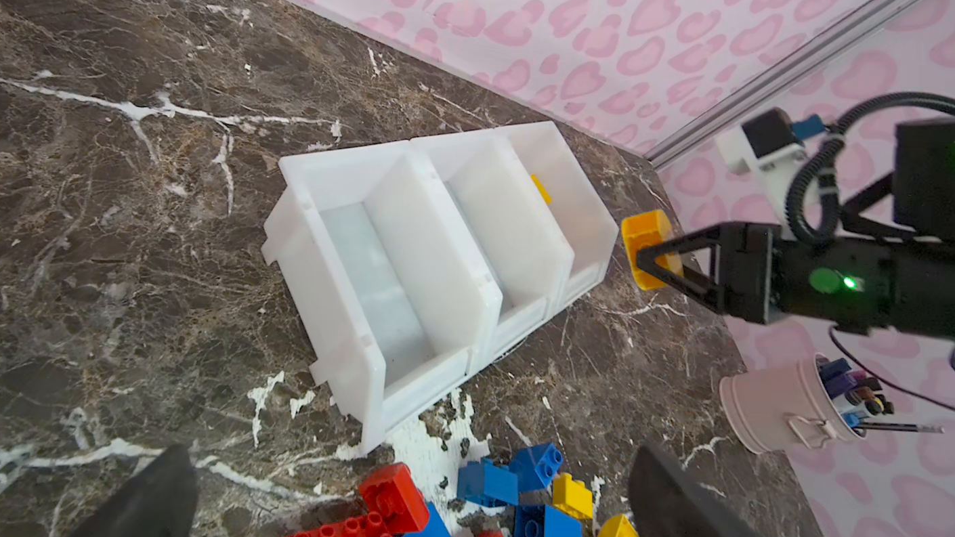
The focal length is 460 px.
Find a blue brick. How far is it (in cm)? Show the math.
Pixel: (485, 483)
Edge pixels: (458, 482), (517, 482)
Size in pixels = 517 − 458 = 59 px
Actual size ≈ 4.4 cm
Distance from the camera = focal length × actual size ÷ size in pixels = 460 × 4.4 ÷ 59 = 34.3 cm
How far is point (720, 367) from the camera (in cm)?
65.3
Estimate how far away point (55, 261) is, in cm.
27.1
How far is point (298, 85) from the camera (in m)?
0.451
